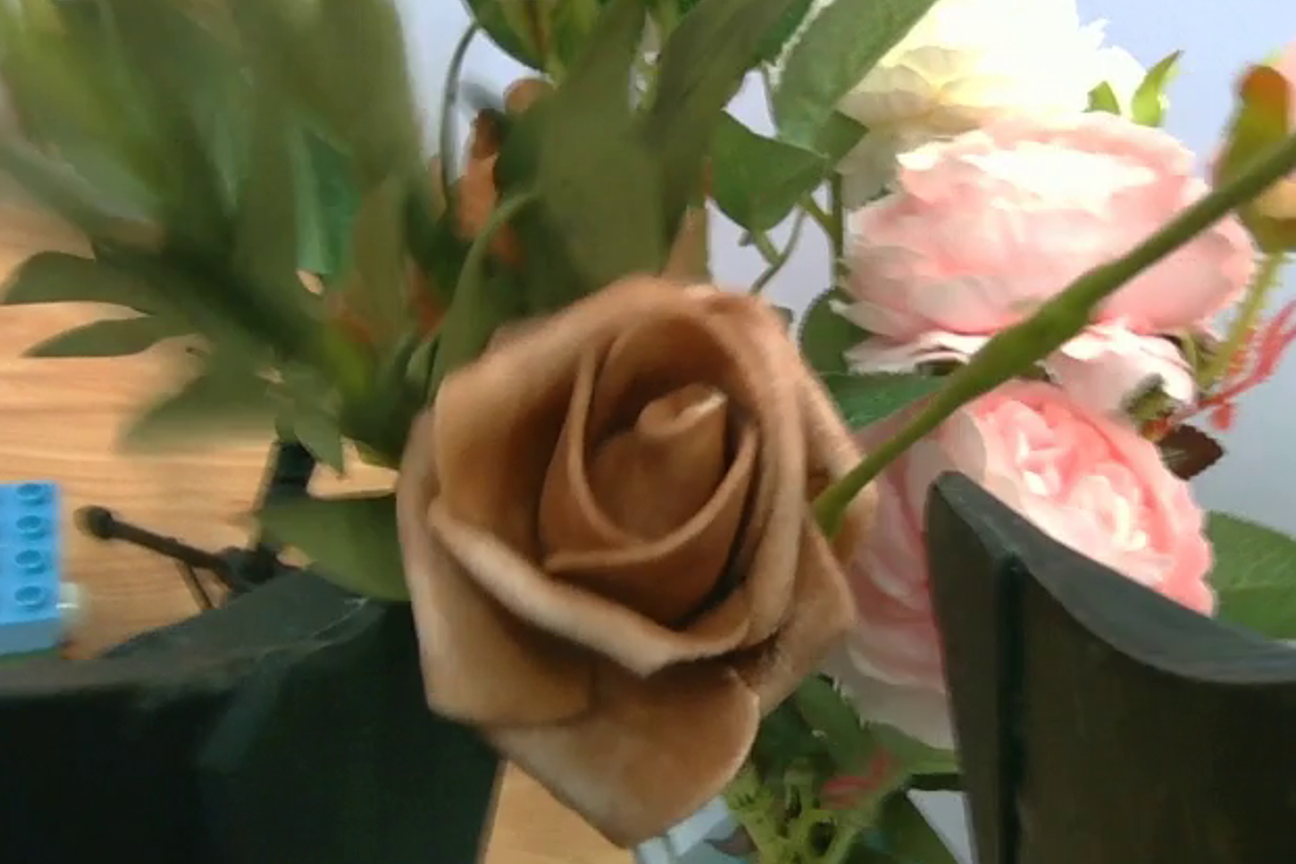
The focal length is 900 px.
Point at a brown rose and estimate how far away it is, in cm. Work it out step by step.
Pixel: (614, 522)
Opposite edges: (480, 730), (779, 322)
Size in pixels = √((779 - 480)² + (730 - 322)²) = 506 px
True size ≈ 4.8 cm
Depth = focal length × true size / size in pixels = 900 × 4.8 / 506 = 8.5 cm
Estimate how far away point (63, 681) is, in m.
0.05
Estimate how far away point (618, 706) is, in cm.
8.9
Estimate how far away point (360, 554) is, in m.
0.10
